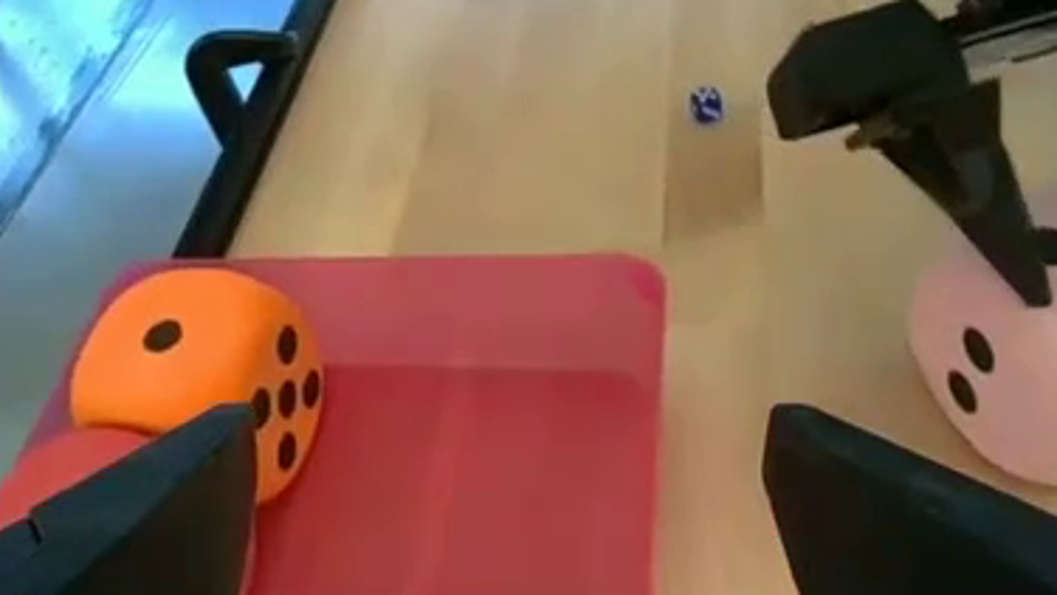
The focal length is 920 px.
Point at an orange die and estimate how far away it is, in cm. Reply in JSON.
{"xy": [198, 342], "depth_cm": 36.5}
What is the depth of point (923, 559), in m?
0.077
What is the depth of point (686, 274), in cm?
43.6
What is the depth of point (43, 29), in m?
2.794
